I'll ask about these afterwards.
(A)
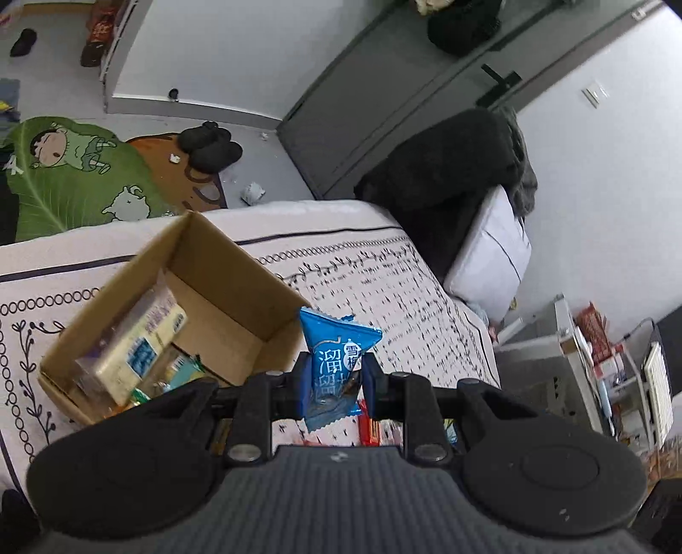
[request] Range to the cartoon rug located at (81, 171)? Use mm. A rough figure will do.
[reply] 687 mm
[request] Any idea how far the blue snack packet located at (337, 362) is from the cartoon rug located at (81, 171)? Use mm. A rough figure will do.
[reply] 1034 mm
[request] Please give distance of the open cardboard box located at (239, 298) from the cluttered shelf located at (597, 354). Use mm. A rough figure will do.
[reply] 974 mm
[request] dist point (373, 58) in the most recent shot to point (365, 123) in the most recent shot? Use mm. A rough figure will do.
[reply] 337 mm
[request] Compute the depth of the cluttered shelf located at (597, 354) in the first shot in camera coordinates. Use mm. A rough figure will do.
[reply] 694 mm
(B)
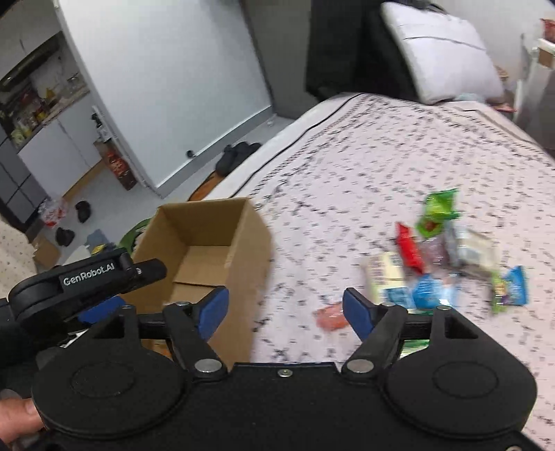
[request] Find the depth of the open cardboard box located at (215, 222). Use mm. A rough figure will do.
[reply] 348 mm
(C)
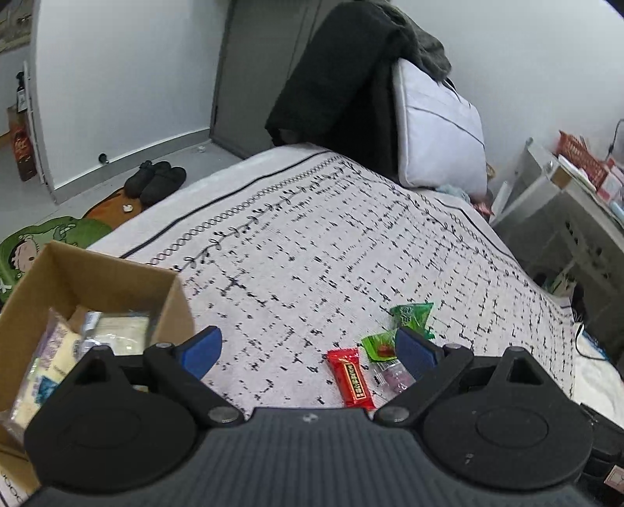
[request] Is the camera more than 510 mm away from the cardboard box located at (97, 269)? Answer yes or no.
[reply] no
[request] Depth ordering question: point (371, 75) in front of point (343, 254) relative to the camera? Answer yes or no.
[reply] no
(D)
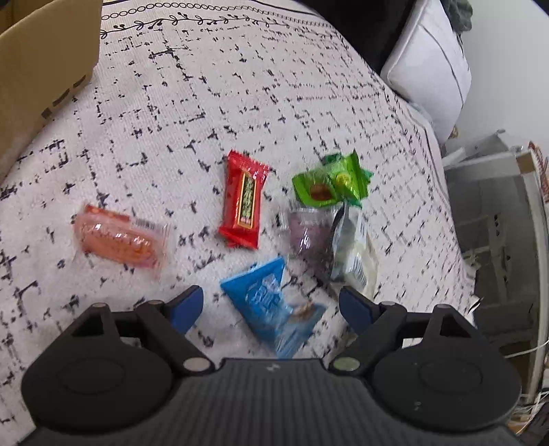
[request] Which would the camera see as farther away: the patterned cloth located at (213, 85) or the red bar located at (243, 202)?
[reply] the patterned cloth
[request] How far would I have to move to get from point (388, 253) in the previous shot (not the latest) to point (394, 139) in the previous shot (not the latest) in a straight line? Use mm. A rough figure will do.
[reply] 271 mm
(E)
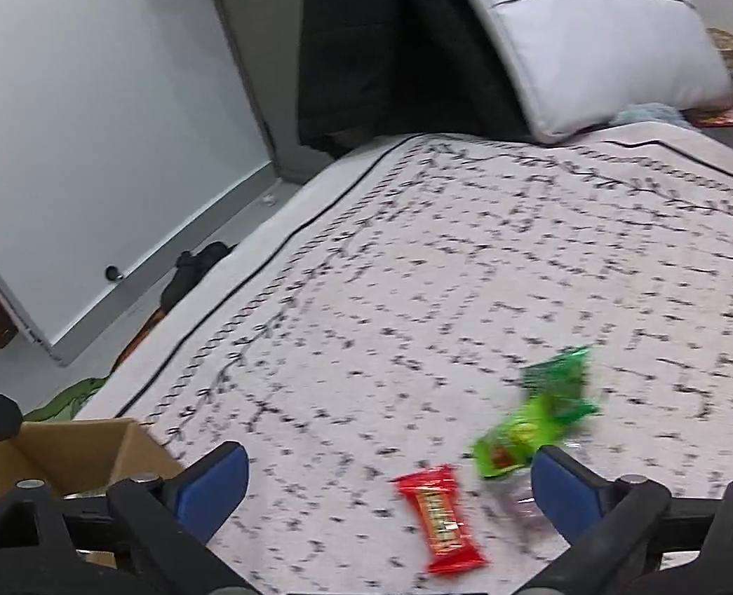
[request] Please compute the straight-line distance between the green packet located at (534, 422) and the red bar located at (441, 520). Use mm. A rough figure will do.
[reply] 75 mm
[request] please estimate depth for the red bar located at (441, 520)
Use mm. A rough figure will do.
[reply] 266 mm
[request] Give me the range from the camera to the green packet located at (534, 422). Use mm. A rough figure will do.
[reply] 274 mm
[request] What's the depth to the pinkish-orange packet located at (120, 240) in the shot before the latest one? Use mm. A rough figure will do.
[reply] 120 mm
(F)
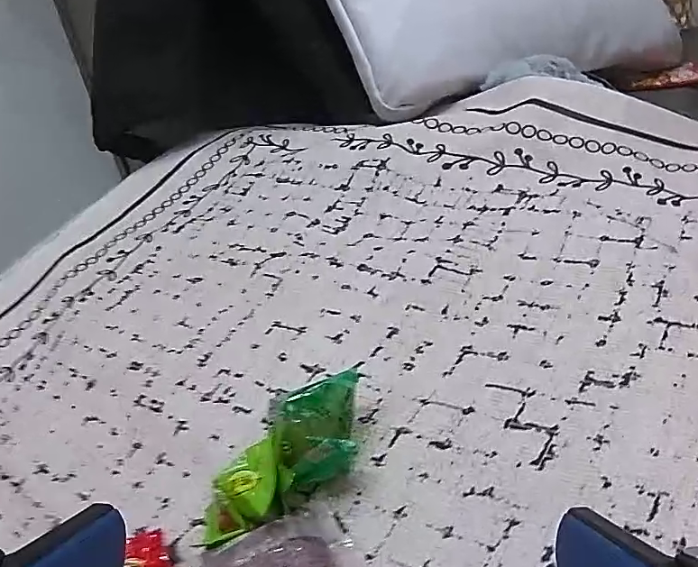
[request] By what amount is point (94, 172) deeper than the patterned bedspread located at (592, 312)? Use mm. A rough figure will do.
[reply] 1294 mm
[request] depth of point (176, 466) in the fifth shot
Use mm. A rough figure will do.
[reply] 303 mm
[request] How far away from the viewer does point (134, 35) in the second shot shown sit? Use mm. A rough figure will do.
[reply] 800 mm
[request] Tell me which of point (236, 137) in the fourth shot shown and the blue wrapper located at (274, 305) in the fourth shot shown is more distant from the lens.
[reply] point (236, 137) in the fourth shot shown
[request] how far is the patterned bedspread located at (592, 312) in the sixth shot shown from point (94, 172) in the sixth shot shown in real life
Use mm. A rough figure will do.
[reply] 1535 mm
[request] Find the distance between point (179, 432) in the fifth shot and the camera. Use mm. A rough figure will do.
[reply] 395 mm
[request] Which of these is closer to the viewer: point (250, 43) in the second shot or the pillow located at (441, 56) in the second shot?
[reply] the pillow located at (441, 56) in the second shot
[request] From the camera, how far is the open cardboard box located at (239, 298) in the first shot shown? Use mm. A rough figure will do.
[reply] 317 mm
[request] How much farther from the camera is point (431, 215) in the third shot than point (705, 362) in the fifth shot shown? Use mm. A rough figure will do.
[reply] 200 mm
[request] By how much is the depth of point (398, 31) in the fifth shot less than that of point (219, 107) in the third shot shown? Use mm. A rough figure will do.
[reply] 815 mm
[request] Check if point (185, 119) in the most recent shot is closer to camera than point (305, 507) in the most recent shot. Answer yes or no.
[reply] no
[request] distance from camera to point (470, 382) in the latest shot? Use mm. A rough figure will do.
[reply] 307 mm
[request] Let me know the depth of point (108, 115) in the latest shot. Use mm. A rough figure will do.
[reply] 631 mm
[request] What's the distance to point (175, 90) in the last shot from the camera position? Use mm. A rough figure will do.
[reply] 588 mm
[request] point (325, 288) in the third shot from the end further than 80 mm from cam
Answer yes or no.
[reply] yes
